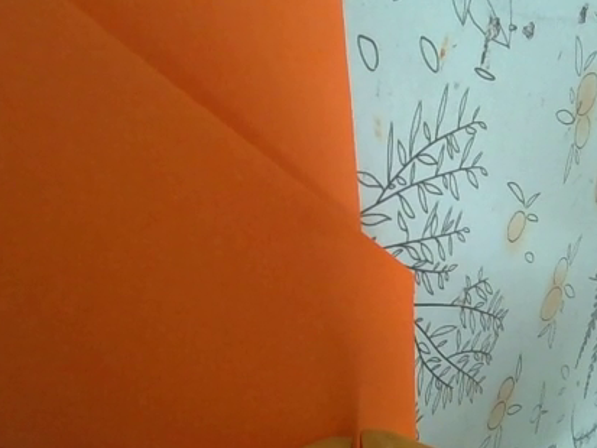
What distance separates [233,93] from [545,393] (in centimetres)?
16.1

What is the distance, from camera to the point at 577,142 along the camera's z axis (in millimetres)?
147

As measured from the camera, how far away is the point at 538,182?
13.7 centimetres

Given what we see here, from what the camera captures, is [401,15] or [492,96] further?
[492,96]

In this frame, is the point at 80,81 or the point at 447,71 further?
the point at 447,71

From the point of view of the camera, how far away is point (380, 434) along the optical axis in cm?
8.8

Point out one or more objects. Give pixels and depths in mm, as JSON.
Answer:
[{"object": "orange paper", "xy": [107, 265], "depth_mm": 59}]

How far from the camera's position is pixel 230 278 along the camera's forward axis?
0.068m

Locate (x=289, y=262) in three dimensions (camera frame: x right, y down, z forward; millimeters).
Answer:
(-1, 5, 73)

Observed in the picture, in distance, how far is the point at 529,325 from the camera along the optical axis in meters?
0.157

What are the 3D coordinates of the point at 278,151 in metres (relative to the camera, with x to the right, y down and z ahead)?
(-0.002, -0.009, 0.073)

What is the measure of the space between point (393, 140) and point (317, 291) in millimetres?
33

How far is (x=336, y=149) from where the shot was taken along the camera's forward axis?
81 millimetres

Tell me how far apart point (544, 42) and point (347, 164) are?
0.224 feet

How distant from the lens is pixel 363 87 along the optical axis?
0.088 meters

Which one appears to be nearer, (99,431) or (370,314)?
(99,431)

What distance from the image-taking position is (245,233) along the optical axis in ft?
0.224

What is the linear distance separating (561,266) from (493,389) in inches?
1.68
